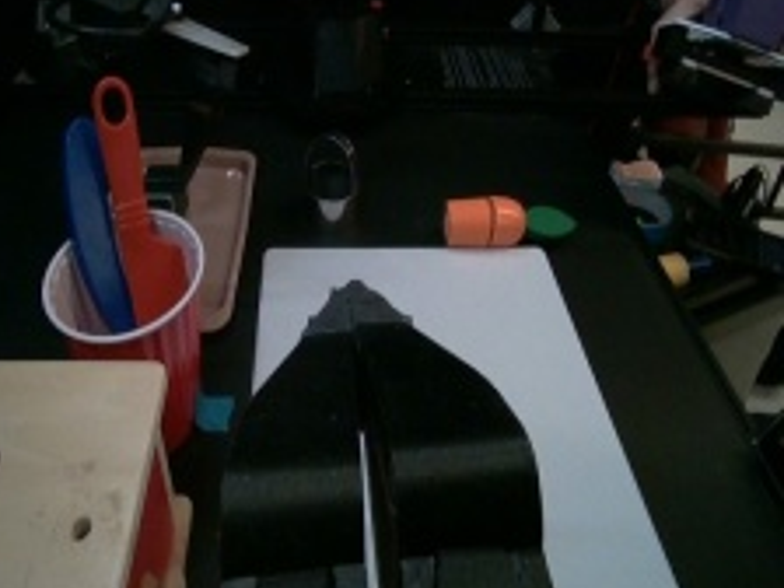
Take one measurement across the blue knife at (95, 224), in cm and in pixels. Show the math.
Physical size ≈ 2.2 cm
Opposite edges: (72, 230), (109, 222)
Apparent size = √((109 - 72)² + (230 - 222)²) = 38 px
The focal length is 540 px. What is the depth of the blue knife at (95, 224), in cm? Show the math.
Distance = focal length × physical size / apparent size = 540 × 2.2 / 38 = 31.3 cm
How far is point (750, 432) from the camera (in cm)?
37.1
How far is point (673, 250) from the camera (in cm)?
74.2
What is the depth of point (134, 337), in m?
0.29
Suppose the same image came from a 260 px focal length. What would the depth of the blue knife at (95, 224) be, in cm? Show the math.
Distance = focal length × physical size / apparent size = 260 × 2.2 / 38 = 15.1 cm
